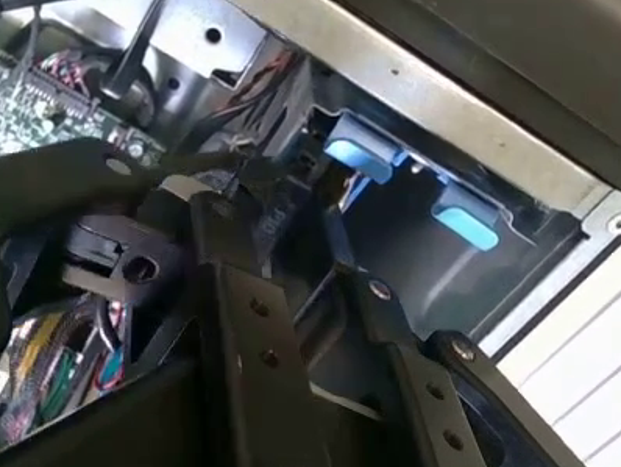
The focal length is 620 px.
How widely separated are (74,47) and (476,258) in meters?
0.19

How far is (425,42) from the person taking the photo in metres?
0.12

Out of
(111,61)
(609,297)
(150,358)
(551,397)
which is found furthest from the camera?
(551,397)

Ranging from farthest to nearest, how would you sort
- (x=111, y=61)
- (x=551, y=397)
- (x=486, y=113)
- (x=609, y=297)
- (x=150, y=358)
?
(x=551, y=397)
(x=609, y=297)
(x=111, y=61)
(x=486, y=113)
(x=150, y=358)

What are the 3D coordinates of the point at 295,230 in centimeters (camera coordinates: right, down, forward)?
(-0.4, -0.1, 14.6)

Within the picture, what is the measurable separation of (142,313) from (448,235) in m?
0.13

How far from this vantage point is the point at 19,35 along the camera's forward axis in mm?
267

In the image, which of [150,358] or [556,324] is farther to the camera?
[556,324]

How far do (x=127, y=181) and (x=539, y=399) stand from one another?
0.35m

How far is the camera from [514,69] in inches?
4.82

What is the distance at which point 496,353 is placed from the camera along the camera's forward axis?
6.34 inches

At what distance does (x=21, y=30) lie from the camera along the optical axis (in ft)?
0.87

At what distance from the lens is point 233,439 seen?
0.07 metres

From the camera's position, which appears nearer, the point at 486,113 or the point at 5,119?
the point at 486,113

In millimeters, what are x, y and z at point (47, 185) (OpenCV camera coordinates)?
(-41, -7, 92)

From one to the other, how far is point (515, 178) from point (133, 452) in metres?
0.10

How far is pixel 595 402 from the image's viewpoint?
1.280ft

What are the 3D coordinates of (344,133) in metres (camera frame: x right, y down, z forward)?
(0.008, -0.023, 0.143)

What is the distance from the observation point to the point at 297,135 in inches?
5.71

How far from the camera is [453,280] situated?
195mm

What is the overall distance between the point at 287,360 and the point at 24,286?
0.135 ft

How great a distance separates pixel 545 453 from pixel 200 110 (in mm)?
231

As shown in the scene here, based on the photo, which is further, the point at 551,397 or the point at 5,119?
the point at 551,397
